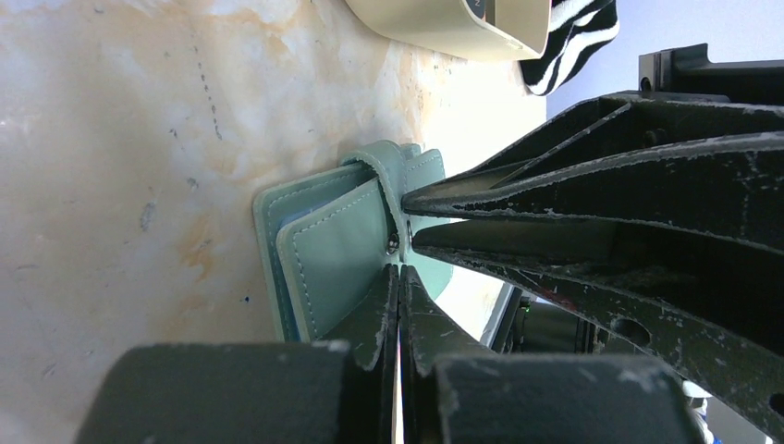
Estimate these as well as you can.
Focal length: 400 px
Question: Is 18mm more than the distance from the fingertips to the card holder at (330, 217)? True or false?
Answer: False.

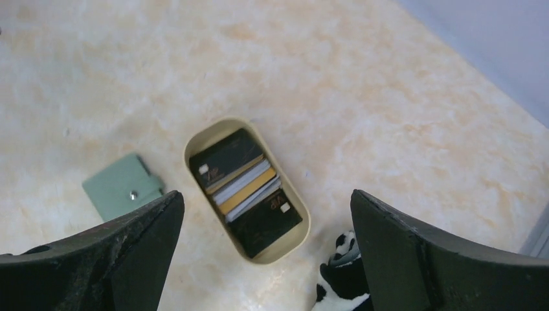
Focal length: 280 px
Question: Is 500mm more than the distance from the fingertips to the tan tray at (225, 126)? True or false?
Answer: True.

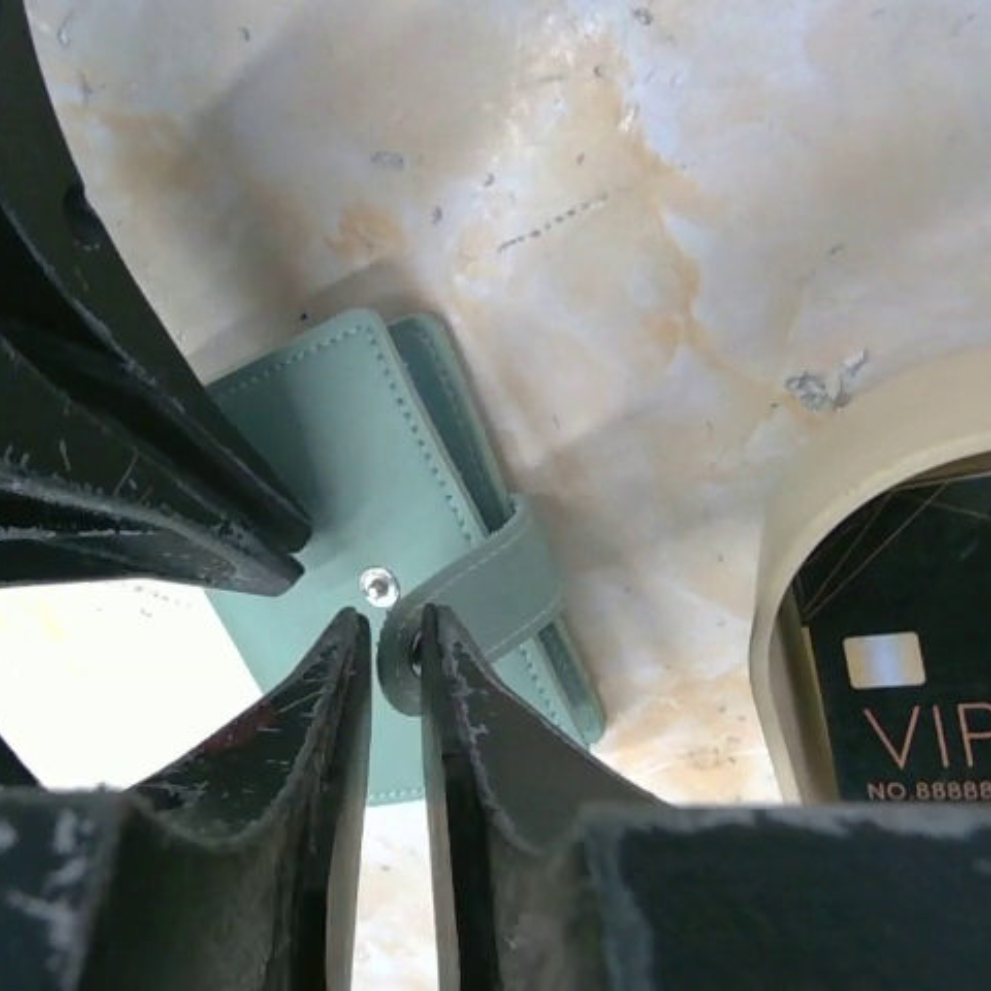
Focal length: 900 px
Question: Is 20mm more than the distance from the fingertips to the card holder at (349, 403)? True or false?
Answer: False.

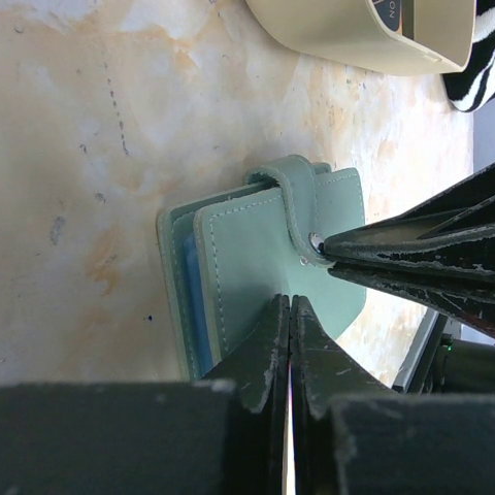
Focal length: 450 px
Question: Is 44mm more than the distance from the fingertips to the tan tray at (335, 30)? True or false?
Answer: False.

